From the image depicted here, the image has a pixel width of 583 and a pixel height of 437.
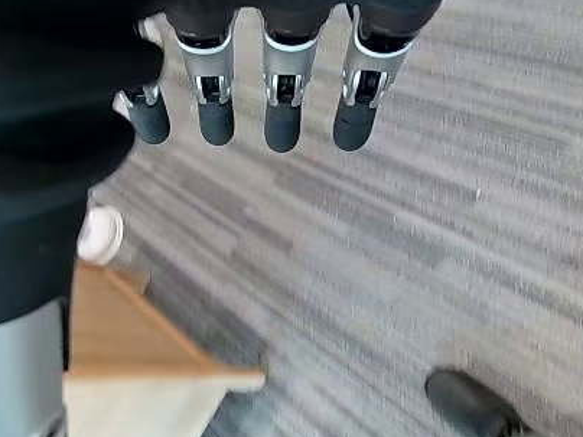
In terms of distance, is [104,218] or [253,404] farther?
[104,218]

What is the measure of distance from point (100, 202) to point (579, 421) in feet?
3.114

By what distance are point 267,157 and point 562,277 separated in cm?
48.5

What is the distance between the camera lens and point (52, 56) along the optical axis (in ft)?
0.162

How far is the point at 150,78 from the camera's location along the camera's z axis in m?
0.067

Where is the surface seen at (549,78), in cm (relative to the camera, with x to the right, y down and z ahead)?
(34.5, -18.7, 66.5)

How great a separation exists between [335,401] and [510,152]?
42.4cm

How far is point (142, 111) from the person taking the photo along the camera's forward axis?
0.515 feet

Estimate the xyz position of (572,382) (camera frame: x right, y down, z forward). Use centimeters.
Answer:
(32.5, 19.3, 55.3)

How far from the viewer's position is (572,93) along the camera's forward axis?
646 mm

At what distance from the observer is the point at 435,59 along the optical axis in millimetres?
747

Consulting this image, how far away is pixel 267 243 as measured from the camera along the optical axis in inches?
30.97

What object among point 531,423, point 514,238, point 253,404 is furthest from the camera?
point 253,404

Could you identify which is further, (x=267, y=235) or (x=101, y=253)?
(x=101, y=253)

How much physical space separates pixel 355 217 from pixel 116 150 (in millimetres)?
675

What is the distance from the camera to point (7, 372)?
5.8 cm

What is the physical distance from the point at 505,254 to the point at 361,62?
546mm

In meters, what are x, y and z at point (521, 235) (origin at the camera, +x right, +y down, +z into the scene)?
(0.295, 0.024, 0.620)

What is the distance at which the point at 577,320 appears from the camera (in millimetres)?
568

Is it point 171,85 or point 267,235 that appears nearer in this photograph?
point 267,235

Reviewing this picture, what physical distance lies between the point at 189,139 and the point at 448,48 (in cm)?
50.2

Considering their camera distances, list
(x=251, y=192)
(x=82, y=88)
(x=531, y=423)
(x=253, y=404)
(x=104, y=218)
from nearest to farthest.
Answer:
(x=82, y=88) < (x=531, y=423) < (x=253, y=404) < (x=251, y=192) < (x=104, y=218)

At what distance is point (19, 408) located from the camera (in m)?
0.061
